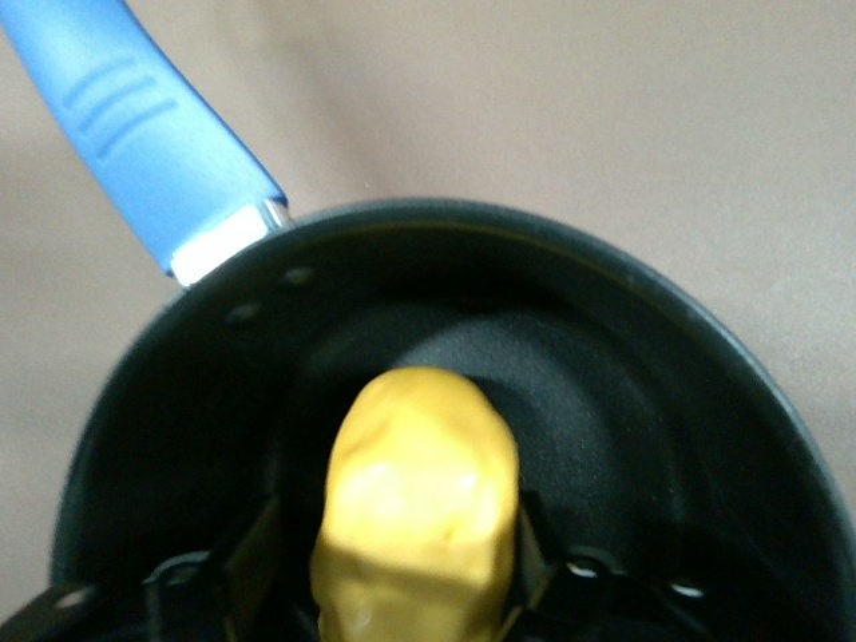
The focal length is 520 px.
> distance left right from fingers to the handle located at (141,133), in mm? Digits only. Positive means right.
-57
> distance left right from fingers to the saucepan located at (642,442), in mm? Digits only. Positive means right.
79
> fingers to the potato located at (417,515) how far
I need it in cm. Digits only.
3.5
